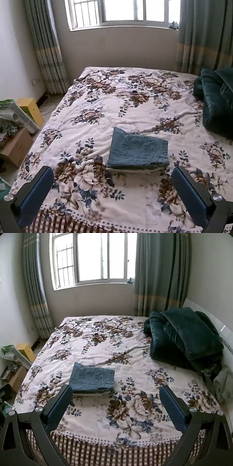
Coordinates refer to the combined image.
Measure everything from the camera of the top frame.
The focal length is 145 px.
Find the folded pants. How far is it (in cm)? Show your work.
Pixel: (138, 153)
Opposite edges: (110, 146), (167, 157)
Size in the image = sqrt((167 - 110)^2 + (157 - 146)^2) = 58 px
Actual size: about 31.7 cm
Distance from the camera = focal length * actual size / size in the image = 145 * 31.7 / 58 = 79.2 cm
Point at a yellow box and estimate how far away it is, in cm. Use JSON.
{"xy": [31, 108], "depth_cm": 168.4}
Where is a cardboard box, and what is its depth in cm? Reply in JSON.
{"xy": [15, 148], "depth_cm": 138.2}
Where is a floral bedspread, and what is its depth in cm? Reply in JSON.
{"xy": [135, 106], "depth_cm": 119.2}
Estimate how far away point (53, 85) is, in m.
2.338
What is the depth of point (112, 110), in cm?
115.8
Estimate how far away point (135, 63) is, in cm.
193.7
